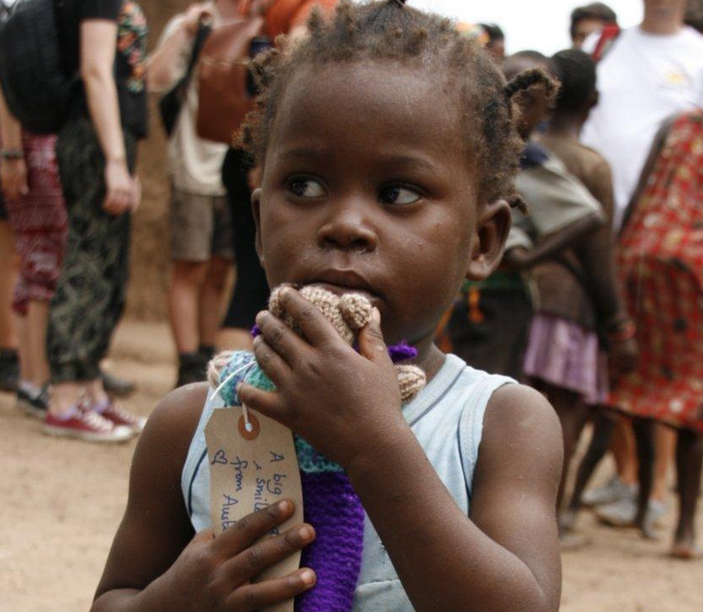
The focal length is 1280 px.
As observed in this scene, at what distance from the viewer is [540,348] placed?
493 cm

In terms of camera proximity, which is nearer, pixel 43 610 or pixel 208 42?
pixel 43 610

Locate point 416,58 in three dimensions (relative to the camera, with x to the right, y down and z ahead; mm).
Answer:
(86, -329, 1700)

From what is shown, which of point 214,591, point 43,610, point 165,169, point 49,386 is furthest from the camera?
point 165,169

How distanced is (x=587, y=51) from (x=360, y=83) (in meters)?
4.55

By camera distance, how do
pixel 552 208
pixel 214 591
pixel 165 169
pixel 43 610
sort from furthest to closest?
1. pixel 165 169
2. pixel 552 208
3. pixel 43 610
4. pixel 214 591

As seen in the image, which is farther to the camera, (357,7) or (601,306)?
(601,306)

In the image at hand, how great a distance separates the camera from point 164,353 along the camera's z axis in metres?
9.00

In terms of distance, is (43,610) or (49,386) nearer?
(43,610)

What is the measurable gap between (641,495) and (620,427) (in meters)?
0.62

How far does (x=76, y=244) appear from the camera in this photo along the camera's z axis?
17.8 ft

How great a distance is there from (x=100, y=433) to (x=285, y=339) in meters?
4.24

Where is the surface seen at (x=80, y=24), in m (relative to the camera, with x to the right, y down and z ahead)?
(-1.12, -1.16, 5.27)

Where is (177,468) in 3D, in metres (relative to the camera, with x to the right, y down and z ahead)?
(-0.24, 0.22, 1.77)

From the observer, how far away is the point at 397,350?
1629 mm

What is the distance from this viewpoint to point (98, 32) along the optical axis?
17.1 ft

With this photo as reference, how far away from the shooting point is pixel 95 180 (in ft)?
17.5

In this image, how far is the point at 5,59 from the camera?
5.41 meters

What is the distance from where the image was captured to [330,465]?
5.18 feet

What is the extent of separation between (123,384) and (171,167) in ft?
4.00

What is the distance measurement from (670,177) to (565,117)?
20.3 inches

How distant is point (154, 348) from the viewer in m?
9.12

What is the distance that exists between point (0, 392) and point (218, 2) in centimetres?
231
